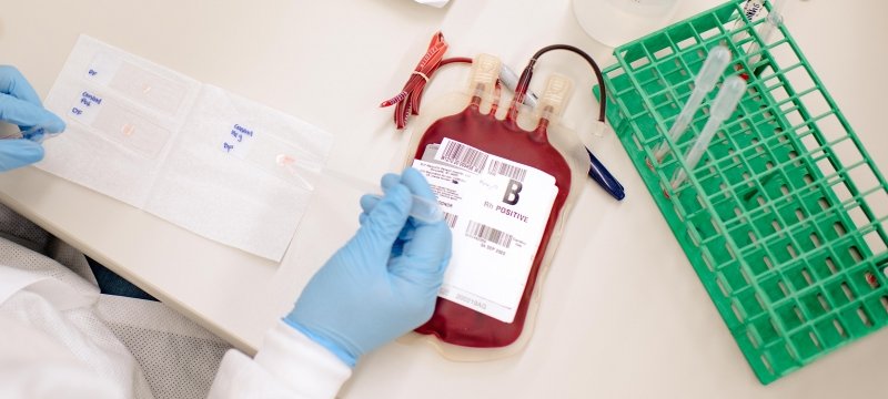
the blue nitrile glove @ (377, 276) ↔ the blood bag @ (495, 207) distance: 9.4 centimetres
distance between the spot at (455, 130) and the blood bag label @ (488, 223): 7.7 centimetres
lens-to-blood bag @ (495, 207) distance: 58.7 centimetres
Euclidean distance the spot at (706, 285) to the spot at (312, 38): 33.9 centimetres
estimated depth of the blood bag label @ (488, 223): 58.4 centimetres
